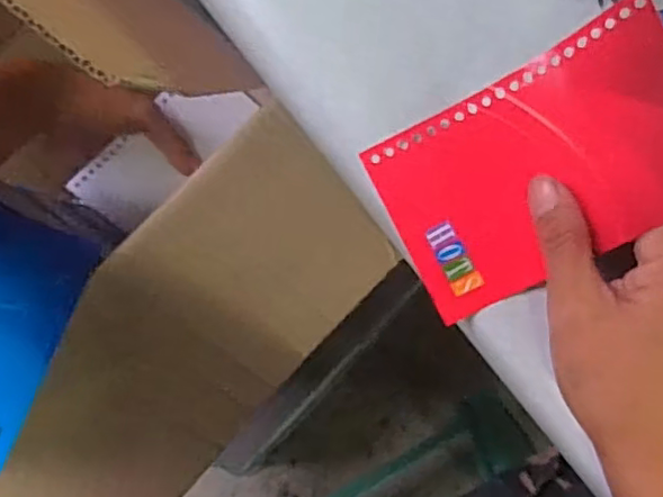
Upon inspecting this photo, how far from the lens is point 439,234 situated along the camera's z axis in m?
0.28

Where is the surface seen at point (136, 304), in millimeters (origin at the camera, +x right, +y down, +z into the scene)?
(-106, 32, 424)

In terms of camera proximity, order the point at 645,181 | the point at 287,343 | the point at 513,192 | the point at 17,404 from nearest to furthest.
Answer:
the point at 645,181 < the point at 513,192 < the point at 17,404 < the point at 287,343

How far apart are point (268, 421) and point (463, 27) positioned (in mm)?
698

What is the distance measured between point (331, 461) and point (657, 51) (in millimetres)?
945

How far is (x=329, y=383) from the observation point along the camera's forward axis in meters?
0.89

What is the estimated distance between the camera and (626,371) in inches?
8.67

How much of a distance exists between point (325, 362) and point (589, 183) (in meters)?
0.68

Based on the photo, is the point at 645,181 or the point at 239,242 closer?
the point at 645,181

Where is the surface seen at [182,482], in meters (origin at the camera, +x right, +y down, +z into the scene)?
(-0.090, 0.152, 0.467)

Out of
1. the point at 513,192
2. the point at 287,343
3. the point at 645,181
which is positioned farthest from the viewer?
the point at 287,343

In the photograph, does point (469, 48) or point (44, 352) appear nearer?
point (469, 48)

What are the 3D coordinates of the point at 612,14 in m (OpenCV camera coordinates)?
(0.101, -0.084, 0.228)

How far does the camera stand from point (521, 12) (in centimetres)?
28.2

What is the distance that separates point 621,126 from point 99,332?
30.9 cm

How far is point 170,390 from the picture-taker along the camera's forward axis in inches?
17.66

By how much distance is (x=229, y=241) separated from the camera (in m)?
0.44

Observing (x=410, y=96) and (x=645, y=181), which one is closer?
(x=645, y=181)

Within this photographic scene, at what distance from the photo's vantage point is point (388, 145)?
27.7 centimetres

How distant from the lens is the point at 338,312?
47.5 centimetres

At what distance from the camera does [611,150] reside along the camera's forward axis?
23.7cm

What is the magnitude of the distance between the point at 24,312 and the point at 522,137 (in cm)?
29.2

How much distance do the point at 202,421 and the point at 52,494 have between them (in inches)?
3.45
